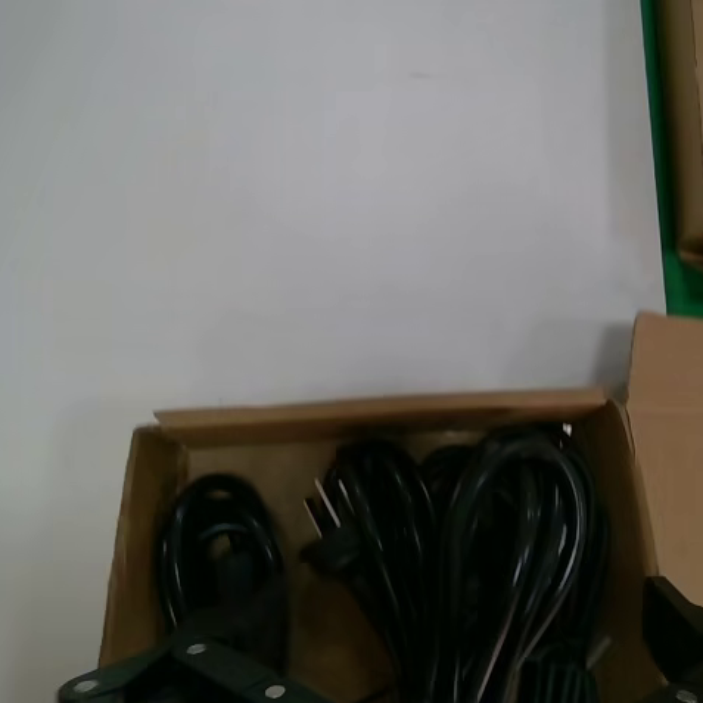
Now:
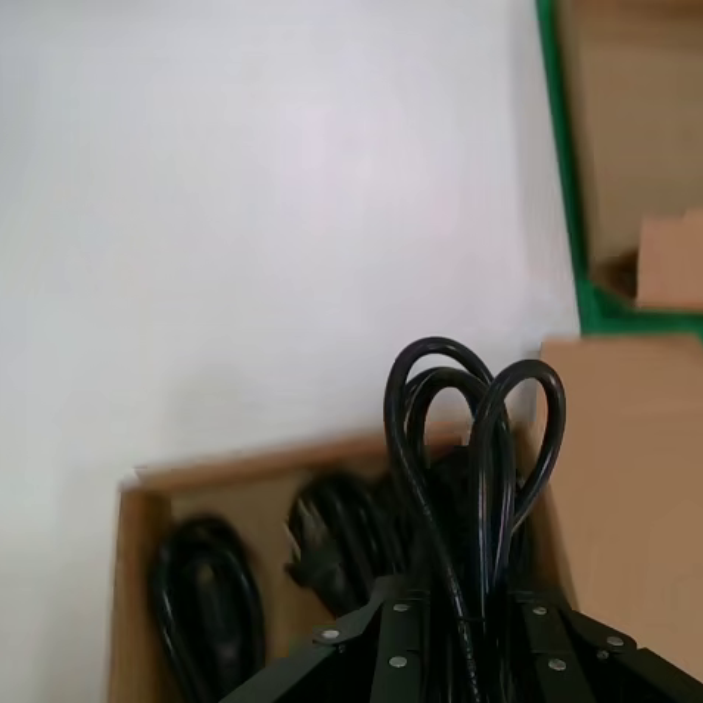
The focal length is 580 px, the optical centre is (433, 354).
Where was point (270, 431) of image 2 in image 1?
[309, 385]
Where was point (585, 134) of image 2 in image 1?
[691, 91]
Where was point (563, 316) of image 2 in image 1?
[649, 291]
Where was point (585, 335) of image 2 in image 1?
[671, 314]
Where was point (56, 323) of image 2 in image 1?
[76, 237]
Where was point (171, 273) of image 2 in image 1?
[212, 195]
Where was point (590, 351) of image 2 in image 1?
[683, 332]
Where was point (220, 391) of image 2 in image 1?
[255, 334]
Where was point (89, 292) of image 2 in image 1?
[116, 206]
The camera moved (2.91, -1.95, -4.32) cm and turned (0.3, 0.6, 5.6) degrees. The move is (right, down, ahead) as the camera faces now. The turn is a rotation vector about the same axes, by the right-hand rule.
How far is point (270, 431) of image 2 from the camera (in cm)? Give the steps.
Match in image 1: (309, 385)
Lens distortion: small
With the camera's turn undone = (309, 385) rotated by (-0.3, -0.6, -5.6) degrees = (306, 400)
Disparity in x = 306 - 270 = 36 px
Pixels from centre = 306 - 433 = -127 px
Depth = (focal length * move right - pixels from centre * move ahead) / disparity = (580 * 2.91 - (-127) * (-4.32)) / 36 = (1687.8 - 548.64) / 36 = 1139.16 / 36 = 31.6 cm
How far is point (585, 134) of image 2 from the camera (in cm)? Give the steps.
Match in image 1: (691, 91)
Lens distortion: small
With the camera's turn undone = (691, 91) rotated by (-0.3, -0.6, -5.6) degrees = (657, 72)
Disparity in x = 657 - 585 = 72 px
Pixels from centre = 657 - 433 = 224 px
Depth = (focal length * move right - pixels from centre * move ahead) / disparity = (580 * 2.91 - 224 * (-4.32)) / 72 = (1687.8 - (-967.68)) / 72 = 2655.48 / 72 = 36.9 cm
